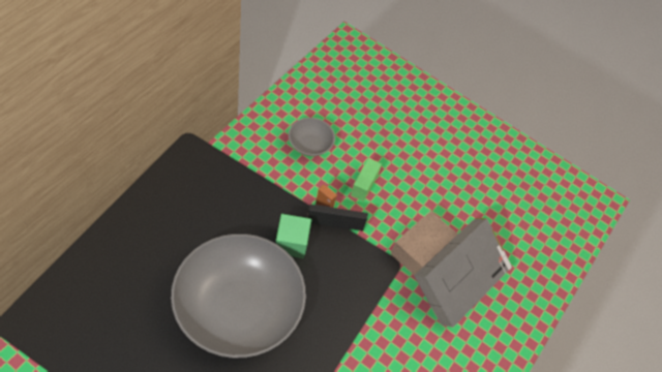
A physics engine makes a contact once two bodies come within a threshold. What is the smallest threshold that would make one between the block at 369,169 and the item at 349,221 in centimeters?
4.6 centimetres
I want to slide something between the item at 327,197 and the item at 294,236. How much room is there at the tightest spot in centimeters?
4.6 centimetres
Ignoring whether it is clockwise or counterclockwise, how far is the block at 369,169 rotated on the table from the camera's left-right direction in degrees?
65°
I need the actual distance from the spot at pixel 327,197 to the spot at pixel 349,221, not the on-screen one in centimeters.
5.3 centimetres
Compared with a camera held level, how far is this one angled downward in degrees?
57°
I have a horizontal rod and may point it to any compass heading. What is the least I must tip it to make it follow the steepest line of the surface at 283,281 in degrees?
40°
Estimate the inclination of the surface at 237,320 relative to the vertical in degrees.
90°
